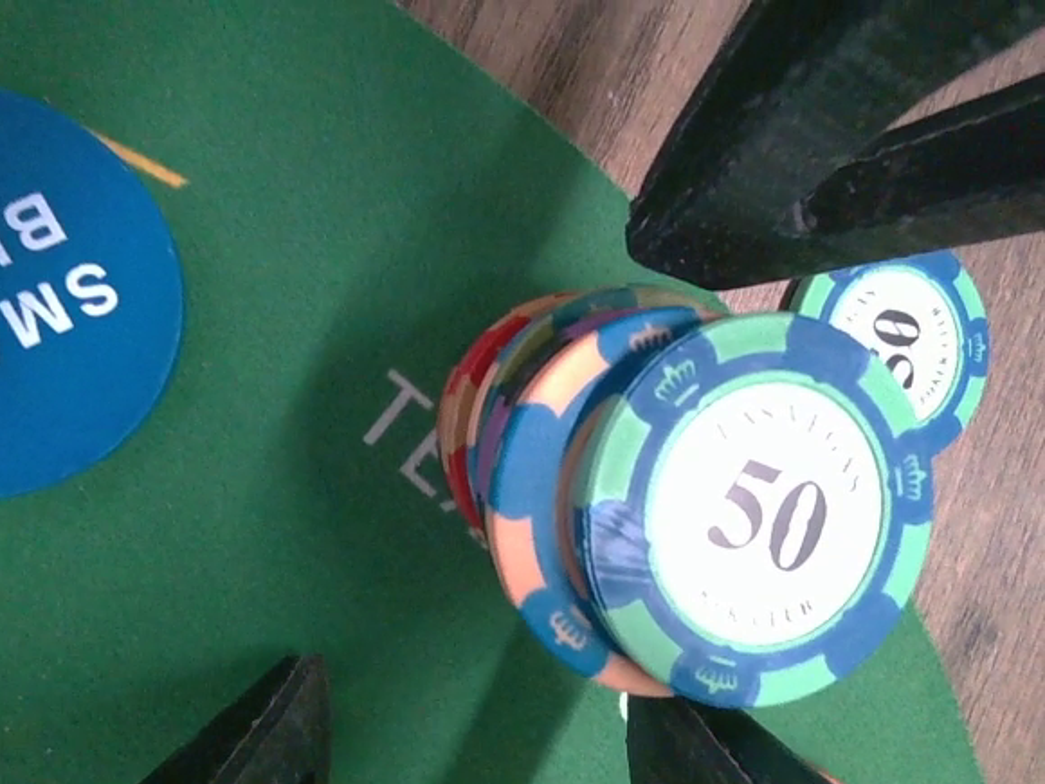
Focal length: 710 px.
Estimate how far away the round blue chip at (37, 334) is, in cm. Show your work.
Real size ≈ 4.6 cm
Edge pixels: (37, 101), (37, 489)
Size in pixels = 489 - 101 = 388 px
Depth = focal length * real size / size in pixels = 710 * 4.6 / 388 = 8.4 cm
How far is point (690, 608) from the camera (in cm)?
6.9
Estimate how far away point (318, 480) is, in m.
0.097
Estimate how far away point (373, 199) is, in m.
0.097
